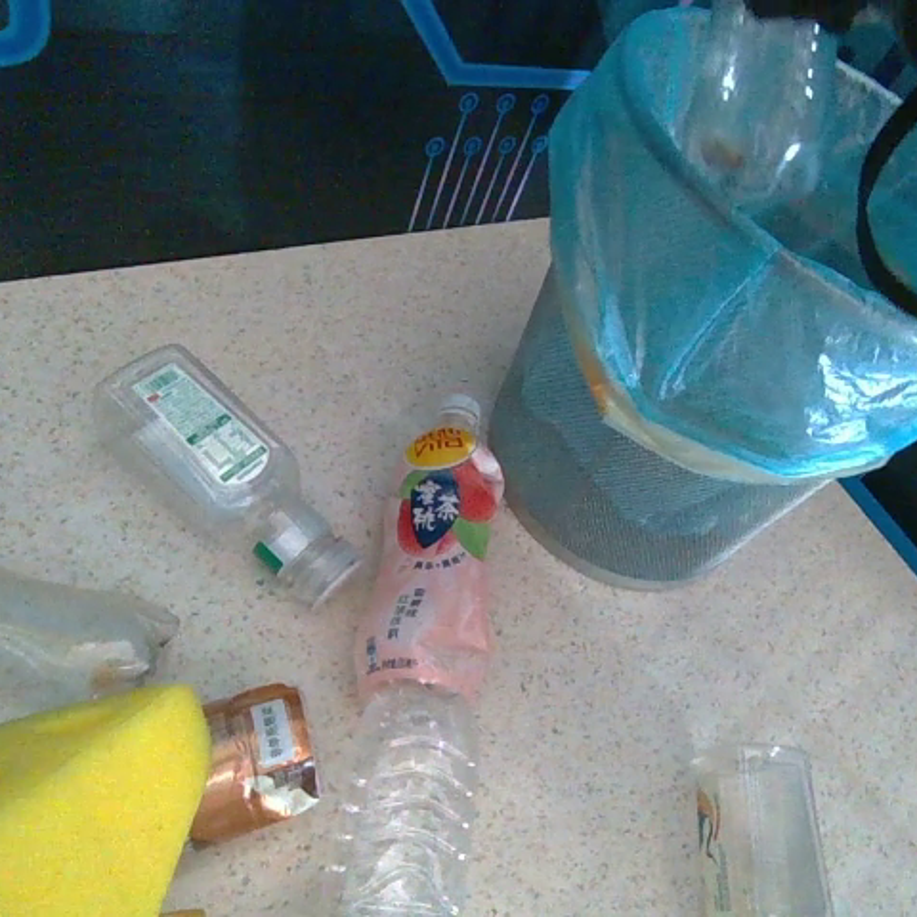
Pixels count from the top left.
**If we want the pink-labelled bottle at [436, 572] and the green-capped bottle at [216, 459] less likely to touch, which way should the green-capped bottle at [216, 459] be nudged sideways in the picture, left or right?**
left

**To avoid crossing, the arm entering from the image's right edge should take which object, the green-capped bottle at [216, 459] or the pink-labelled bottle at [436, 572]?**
the pink-labelled bottle

